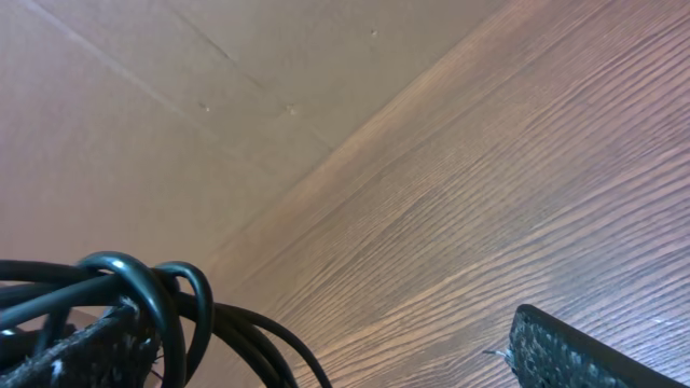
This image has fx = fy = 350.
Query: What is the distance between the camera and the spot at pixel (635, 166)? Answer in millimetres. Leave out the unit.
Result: 285
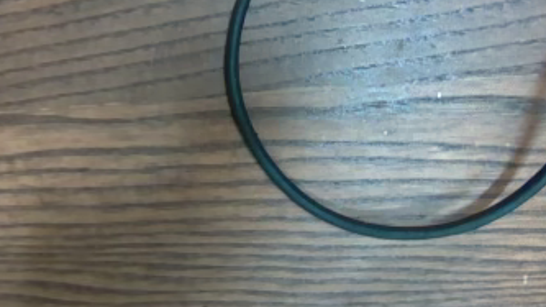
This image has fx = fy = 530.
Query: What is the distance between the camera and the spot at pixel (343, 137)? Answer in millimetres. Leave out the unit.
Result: 167
